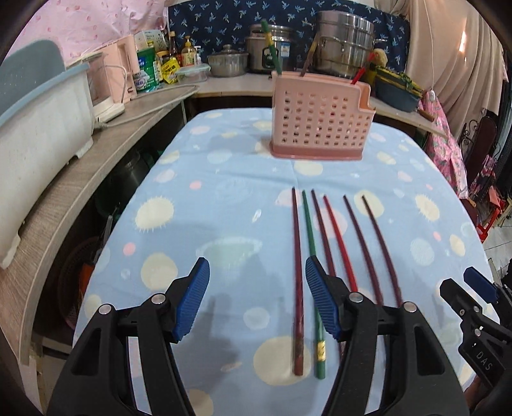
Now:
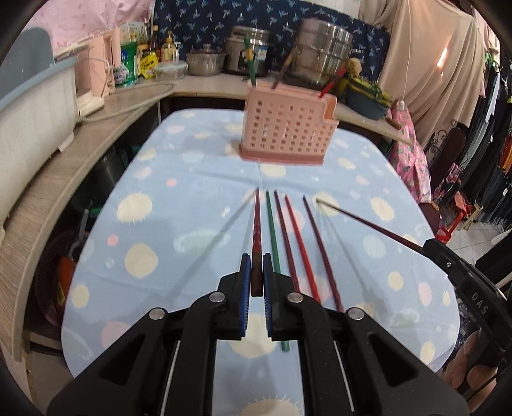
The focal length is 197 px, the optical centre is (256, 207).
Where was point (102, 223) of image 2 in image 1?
[119, 230]
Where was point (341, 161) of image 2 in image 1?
[380, 155]
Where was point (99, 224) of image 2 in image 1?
[116, 232]
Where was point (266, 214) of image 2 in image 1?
[303, 216]
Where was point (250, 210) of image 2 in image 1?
[285, 212]
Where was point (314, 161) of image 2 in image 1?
[352, 156]
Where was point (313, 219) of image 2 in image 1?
[356, 220]
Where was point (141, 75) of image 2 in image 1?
[164, 80]
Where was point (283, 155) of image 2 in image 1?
[318, 150]
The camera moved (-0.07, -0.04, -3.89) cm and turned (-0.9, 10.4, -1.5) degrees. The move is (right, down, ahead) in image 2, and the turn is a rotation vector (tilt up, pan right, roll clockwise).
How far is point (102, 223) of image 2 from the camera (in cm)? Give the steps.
Same point in image 1: (119, 230)
Lens distortion: too large to triangulate
Estimated depth ≈ 23.4 cm
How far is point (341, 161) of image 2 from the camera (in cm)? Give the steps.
Same point in image 1: (380, 155)
Lens distortion: too large to triangulate
Estimated depth ≈ 44.4 cm
